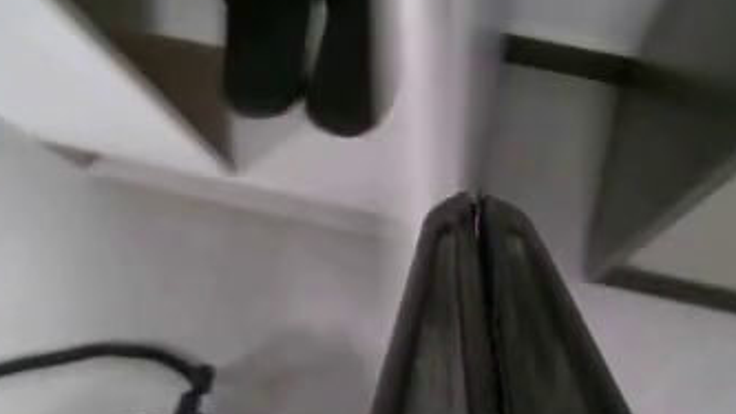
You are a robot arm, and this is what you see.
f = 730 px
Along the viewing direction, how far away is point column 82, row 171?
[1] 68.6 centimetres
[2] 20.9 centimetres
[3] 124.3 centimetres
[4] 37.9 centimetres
3

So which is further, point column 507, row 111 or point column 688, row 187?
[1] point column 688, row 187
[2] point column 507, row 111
2

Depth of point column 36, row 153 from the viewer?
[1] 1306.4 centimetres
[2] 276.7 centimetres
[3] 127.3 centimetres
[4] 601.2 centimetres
3

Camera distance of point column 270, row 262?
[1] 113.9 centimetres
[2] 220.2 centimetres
1

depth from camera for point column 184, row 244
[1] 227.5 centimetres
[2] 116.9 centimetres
2

